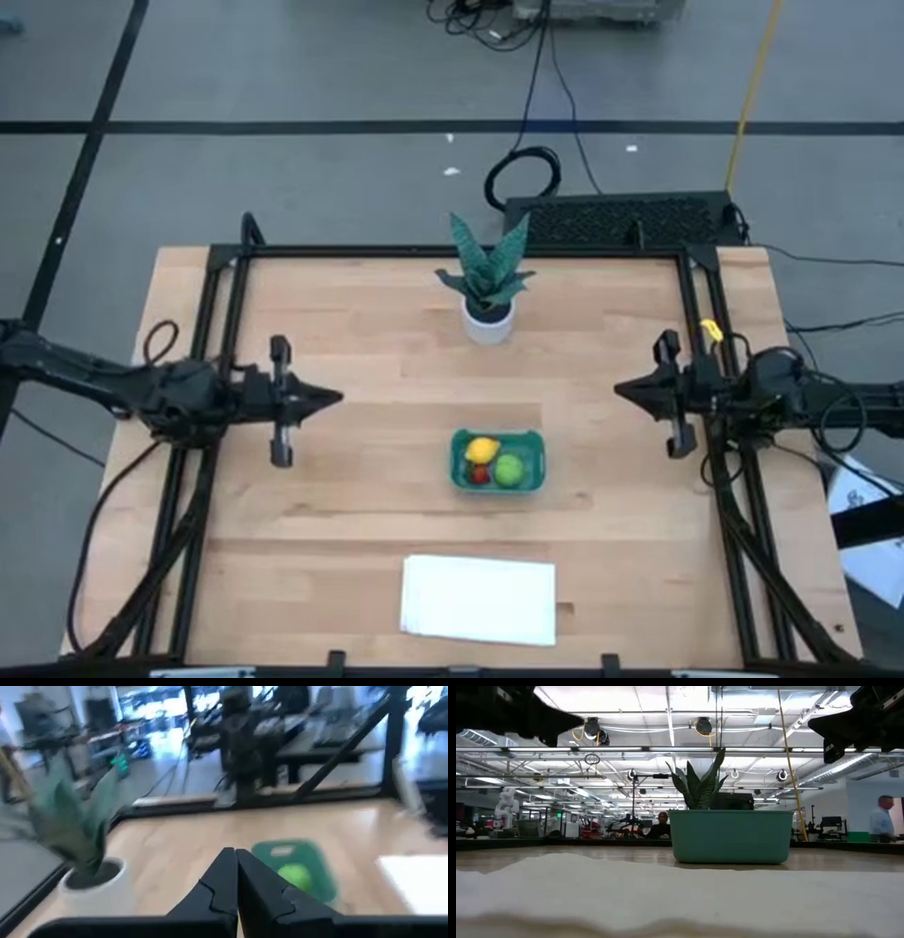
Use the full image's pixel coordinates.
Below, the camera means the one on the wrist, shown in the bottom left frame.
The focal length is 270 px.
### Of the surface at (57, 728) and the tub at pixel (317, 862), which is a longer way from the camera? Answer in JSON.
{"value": "surface at (57, 728)"}

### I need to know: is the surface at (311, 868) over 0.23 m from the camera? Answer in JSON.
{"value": true}

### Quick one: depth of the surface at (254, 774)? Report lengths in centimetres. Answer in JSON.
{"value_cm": 72.1}

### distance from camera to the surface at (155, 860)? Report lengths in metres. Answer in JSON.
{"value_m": 0.545}

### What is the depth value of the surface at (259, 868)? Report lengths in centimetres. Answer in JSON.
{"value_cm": 8.6}

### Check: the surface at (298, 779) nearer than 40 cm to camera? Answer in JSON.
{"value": false}

